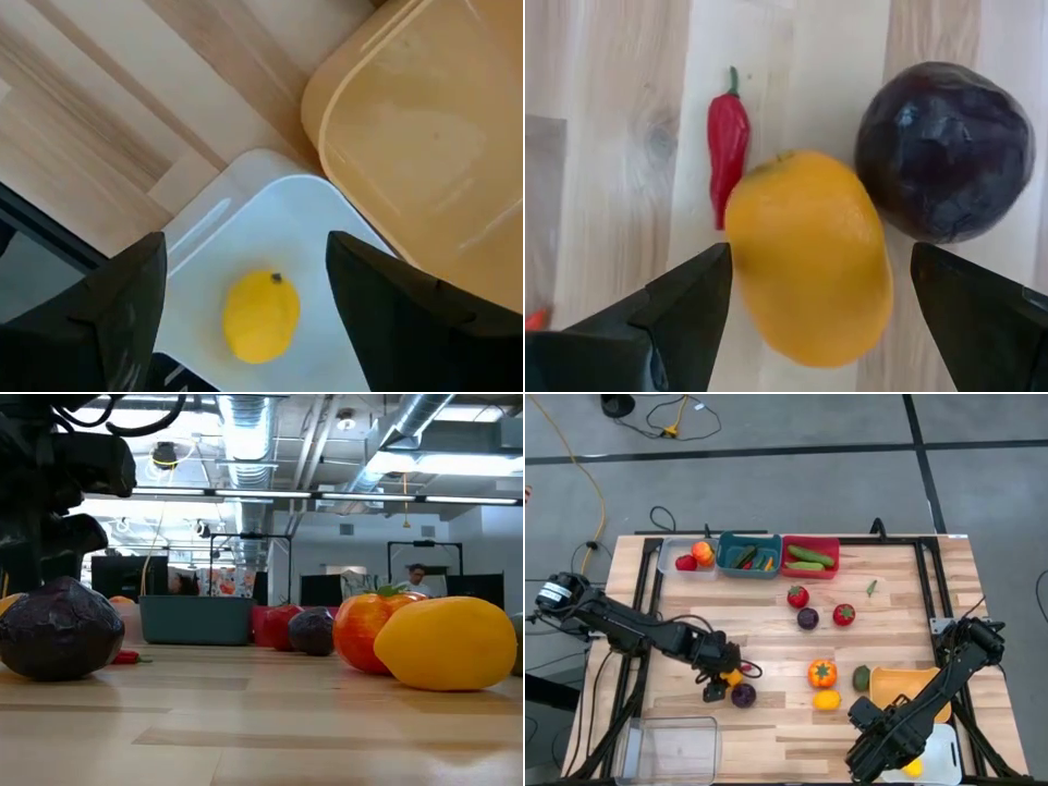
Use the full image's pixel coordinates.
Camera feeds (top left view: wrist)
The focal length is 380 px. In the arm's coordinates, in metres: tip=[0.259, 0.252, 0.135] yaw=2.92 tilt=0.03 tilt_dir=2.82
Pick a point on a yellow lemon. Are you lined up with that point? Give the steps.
Yellow lemon: pixel (260, 314)
Going straight down, the gripper lands at: (223, 136)
Error right in the picture ≈ 0.022 m
Error up in the picture ≈ -0.109 m
Picture right, in the arm's axes = (cos(yaw), sin(yaw)) = (cos(2.92), sin(2.92)) = (-0.976, 0.220)
Picture up, in the arm's axes = (-sin(yaw), cos(yaw)) = (-0.220, -0.976)
Move = error right · picture right + error up · picture up = 0.022 · (-0.976, 0.220) + (-0.109) · (-0.220, -0.976) = (0.003, 0.111) m
New position = tip + move = (0.259, 0.252) + (0.003, 0.111) = (0.262, 0.363) m
Distance to move = √(0.003² + 0.111²) = 0.111 m
Lined up (within 0.02 m)? 0.111 ≥ 0.02, so no
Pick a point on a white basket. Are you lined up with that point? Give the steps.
White basket: pixel (302, 206)
Going straight down, the gripper lands at: (223, 136)
Error right in the picture ≈ 0.053 m
Error up in the picture ≈ -0.050 m
Picture right, in the arm's axes = (cos(yaw), sin(yaw)) = (cos(2.92), sin(2.92)) = (-0.976, 0.220)
Picture up, in the arm's axes = (-sin(yaw), cos(yaw)) = (-0.220, -0.976)
Move = error right · picture right + error up · picture up = 0.053 · (-0.976, 0.220) + (-0.050) · (-0.220, -0.976) = (-0.041, 0.060) m
New position = tip + move = (0.259, 0.252) + (-0.041, 0.060) = (0.218, 0.312) m
Distance to move = √((-0.041)² + 0.060²) = 0.073 m
Lined up (within 0.02 m)? 0.073 ≥ 0.02, so no
